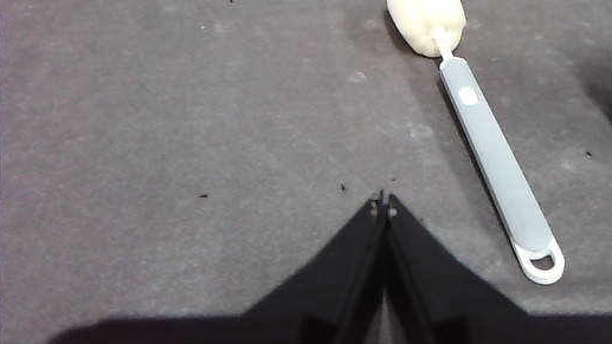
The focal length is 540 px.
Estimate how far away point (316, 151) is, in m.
0.309
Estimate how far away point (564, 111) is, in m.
0.349
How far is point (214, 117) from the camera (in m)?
0.334
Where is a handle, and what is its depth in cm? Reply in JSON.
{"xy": [533, 240], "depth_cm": 24.8}
